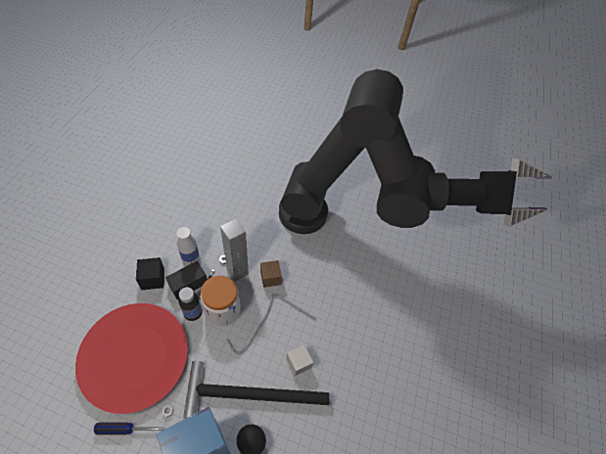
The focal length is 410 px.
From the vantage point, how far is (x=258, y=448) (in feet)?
2.422

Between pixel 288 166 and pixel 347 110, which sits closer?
pixel 347 110

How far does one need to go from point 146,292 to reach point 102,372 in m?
0.200

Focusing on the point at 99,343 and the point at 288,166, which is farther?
the point at 288,166

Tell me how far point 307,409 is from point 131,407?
35.5 centimetres

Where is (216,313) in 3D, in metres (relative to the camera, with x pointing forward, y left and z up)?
(0.848, 0.184, -0.184)

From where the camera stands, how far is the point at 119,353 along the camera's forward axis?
0.850m

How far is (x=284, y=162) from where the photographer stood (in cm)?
121.9

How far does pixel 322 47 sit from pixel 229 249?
1.059 metres

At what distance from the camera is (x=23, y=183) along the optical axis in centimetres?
109.8

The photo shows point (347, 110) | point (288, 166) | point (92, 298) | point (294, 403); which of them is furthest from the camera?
point (288, 166)

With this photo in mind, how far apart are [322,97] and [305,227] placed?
577 mm

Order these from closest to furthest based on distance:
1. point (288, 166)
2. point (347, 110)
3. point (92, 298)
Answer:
point (347, 110) → point (92, 298) → point (288, 166)

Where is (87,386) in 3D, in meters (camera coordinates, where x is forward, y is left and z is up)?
(0.793, 0.443, -0.330)

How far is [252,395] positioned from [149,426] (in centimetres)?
21.3

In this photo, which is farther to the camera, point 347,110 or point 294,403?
point 294,403

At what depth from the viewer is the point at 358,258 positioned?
3.434 feet

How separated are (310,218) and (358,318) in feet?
0.871

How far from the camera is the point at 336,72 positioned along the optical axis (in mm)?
1494

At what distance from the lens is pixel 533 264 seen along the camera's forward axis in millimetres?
1080

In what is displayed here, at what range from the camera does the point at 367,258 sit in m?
1.049

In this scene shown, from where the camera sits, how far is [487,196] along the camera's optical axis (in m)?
0.830

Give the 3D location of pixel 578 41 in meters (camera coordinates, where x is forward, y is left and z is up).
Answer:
(1.701, -1.060, 0.721)
